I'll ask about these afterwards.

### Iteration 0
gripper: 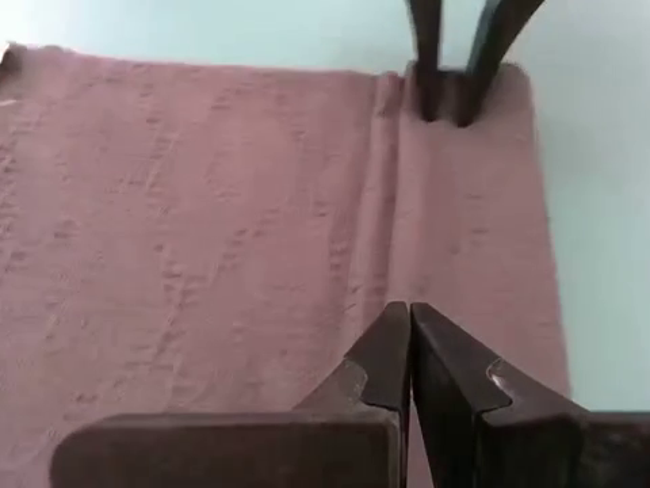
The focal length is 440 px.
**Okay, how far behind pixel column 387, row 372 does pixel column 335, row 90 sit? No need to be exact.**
189 mm.

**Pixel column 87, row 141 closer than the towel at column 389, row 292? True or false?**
False.

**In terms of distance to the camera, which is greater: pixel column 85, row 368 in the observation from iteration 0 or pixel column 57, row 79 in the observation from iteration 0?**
Pixel column 57, row 79 in the observation from iteration 0.


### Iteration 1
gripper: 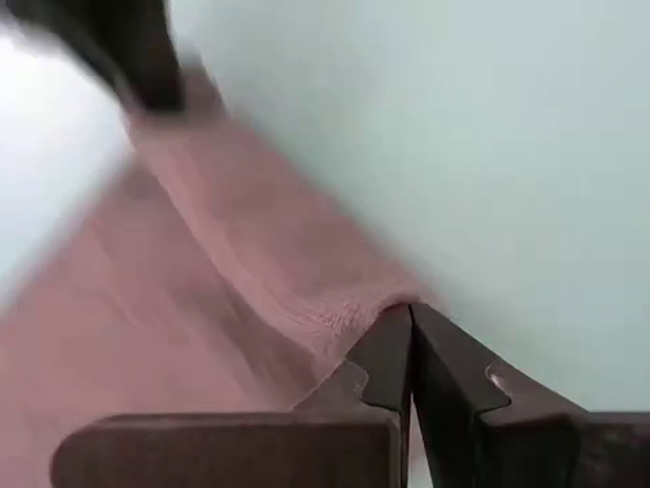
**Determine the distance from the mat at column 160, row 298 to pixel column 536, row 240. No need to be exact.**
190 mm.

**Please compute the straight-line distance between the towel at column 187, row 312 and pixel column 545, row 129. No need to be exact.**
196 mm.

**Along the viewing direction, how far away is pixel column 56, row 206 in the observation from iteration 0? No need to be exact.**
228 mm.

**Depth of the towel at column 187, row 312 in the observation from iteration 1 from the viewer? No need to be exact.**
233 mm.

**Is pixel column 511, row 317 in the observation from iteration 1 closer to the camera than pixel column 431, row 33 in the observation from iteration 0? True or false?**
True.

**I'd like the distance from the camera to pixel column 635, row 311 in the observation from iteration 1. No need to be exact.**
154 mm.

